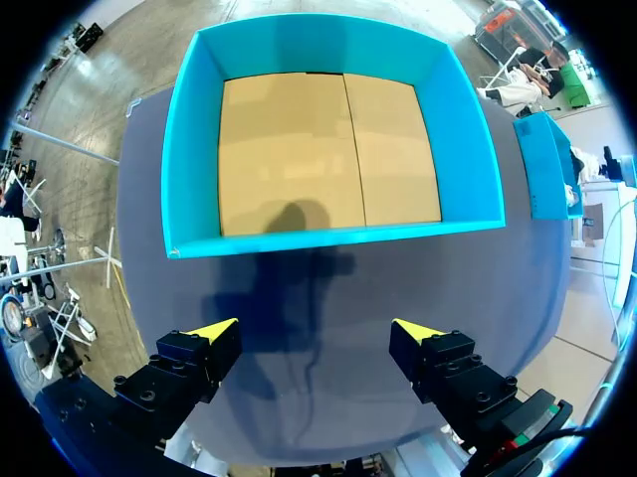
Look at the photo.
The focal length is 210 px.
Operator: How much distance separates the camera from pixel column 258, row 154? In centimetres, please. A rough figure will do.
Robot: ~28 cm
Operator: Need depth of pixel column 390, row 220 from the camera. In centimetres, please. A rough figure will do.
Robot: ~31 cm
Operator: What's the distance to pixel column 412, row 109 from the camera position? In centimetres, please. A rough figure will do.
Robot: ~30 cm
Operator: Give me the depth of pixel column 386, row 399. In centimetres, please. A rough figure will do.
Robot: ~34 cm
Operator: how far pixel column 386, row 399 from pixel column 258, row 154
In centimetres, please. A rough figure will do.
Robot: ~53 cm
